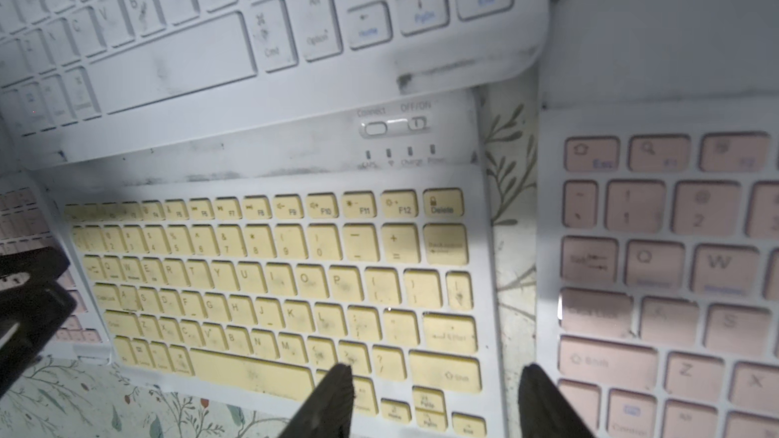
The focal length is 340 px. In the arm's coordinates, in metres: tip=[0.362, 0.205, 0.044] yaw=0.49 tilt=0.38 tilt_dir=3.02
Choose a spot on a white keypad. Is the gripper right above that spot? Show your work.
White keypad: at (310, 1)
Where the gripper would land: (468, 319)
Offset right in the picture: about -0.046 m
Offset up in the picture: about 0.098 m
Picture right, in the arm's axes = (cos(yaw), sin(yaw)) = (cos(0.49), sin(0.49)) = (0.882, 0.471)
Picture up, in the arm's axes = (-sin(yaw), cos(yaw)) = (-0.471, 0.882)
Move = offset right * picture right + offset up * picture up = -0.046 * (0.882, 0.471) + 0.098 * (-0.471, 0.882) = (-0.087, 0.065) m
Goal = tip + move = (0.362, 0.205) + (-0.087, 0.065) = (0.275, 0.270) m
Distance to move = sqrt((-0.087)^2 + 0.065^2) = 0.109 m
Lined up (within 0.02 m)? 0.109 >= 0.02, so no
